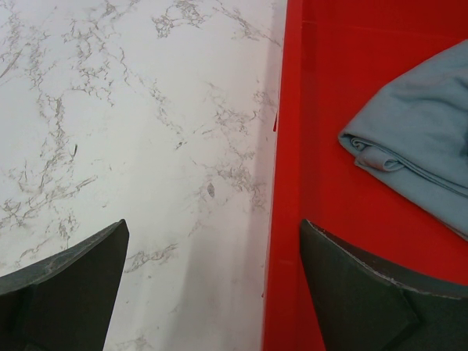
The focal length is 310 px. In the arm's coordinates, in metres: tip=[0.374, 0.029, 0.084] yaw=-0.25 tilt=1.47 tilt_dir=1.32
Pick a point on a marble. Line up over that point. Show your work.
Marble: at (116, 109)
Going straight down, the gripper lands at: (209, 280)
Offset right in the picture ≈ -0.091 m
Offset up in the picture ≈ 0.163 m
Picture right, in the arm's axes = (cos(yaw), sin(yaw)) = (cos(-0.25), sin(-0.25)) = (0.969, -0.247)
Picture up, in the arm's axes = (-sin(yaw), cos(yaw)) = (0.247, 0.969)
Move = offset right * picture right + offset up * picture up = -0.091 * (0.969, -0.247) + 0.163 * (0.247, 0.969) = (-0.048, 0.180) m
New position = tip + move = (0.374, 0.029) + (-0.048, 0.180) = (0.326, 0.209) m
Length of the move = sqrt((-0.048)^2 + 0.180^2) = 0.186 m
Lined up to begin with (within 0.02 m)? 0.186 >= 0.02, so no
